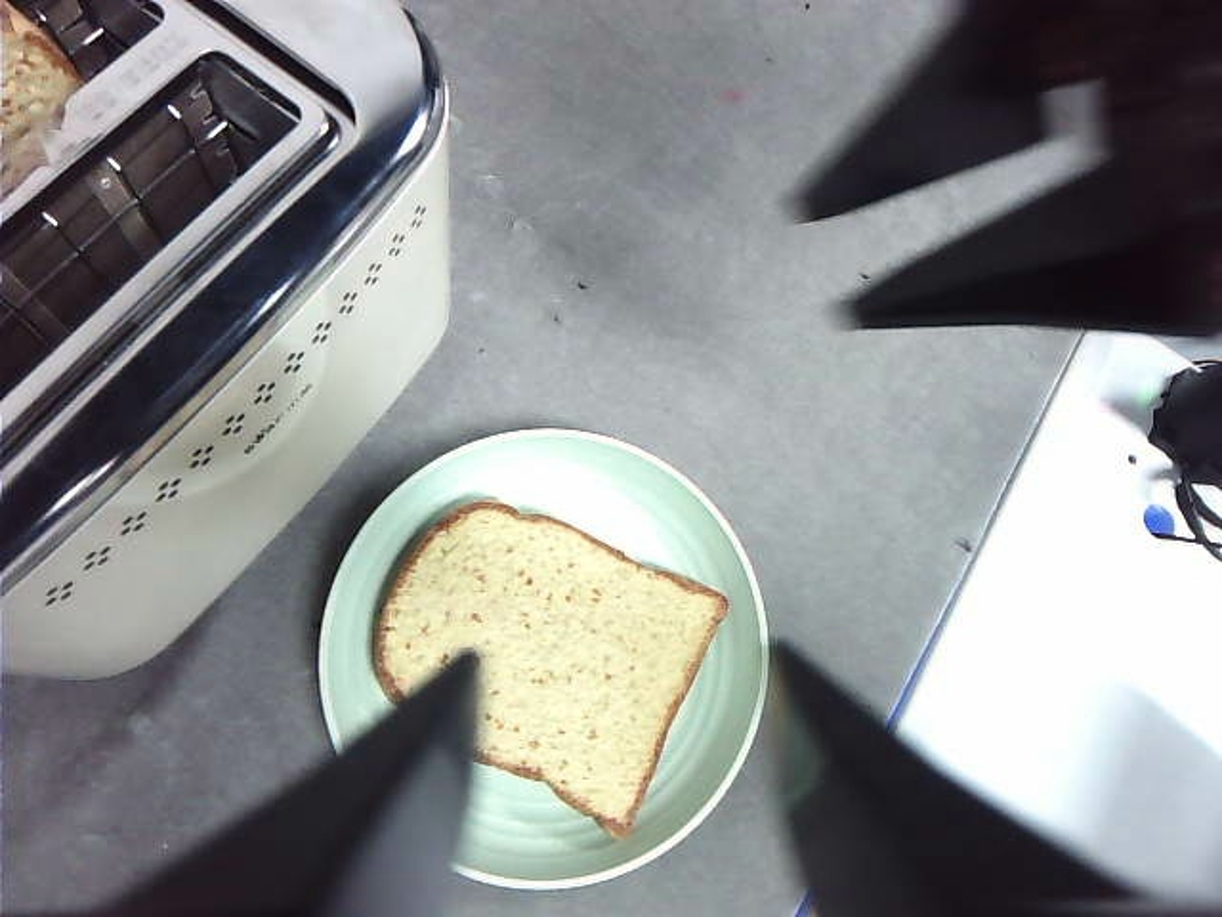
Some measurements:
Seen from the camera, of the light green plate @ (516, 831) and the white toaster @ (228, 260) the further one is the light green plate.
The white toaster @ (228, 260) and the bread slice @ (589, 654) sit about 22.3 centimeters from each other.
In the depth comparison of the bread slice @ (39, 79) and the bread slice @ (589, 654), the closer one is the bread slice @ (39, 79).
